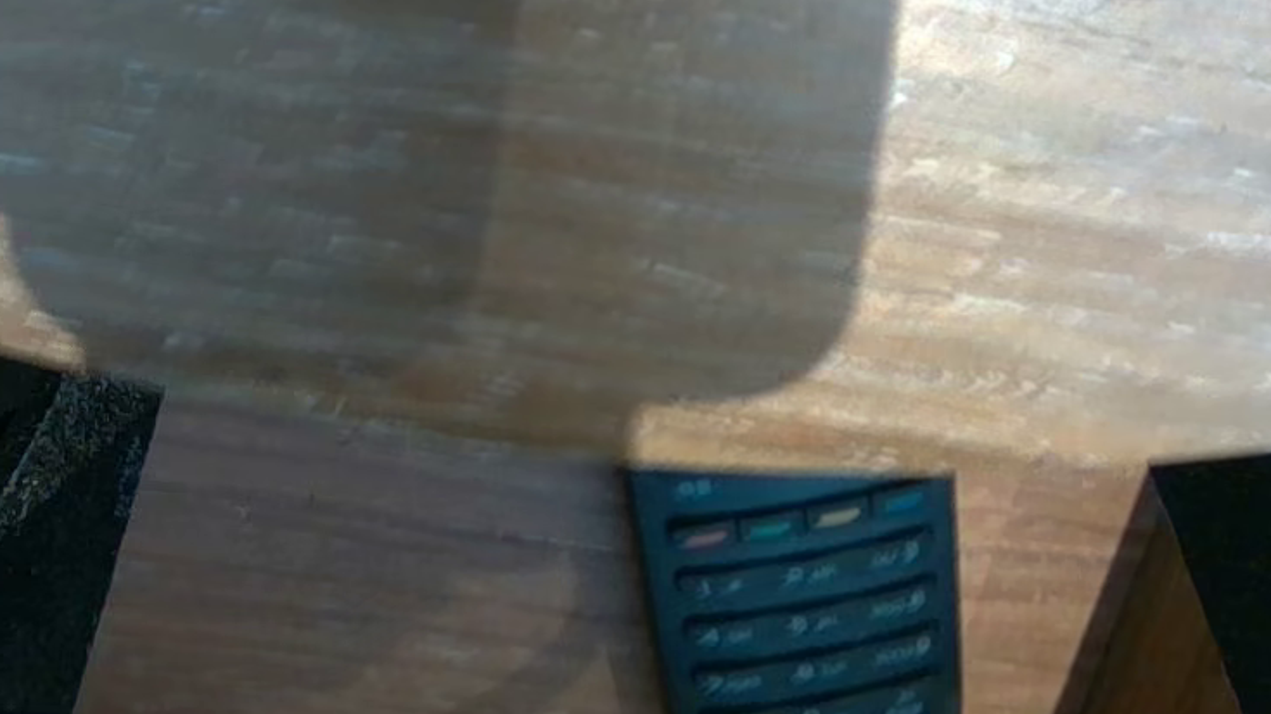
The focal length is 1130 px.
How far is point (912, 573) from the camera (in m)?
0.169
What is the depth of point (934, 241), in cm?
6.5
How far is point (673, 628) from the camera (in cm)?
17.2
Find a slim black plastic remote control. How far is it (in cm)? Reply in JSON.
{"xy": [806, 635], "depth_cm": 17.1}
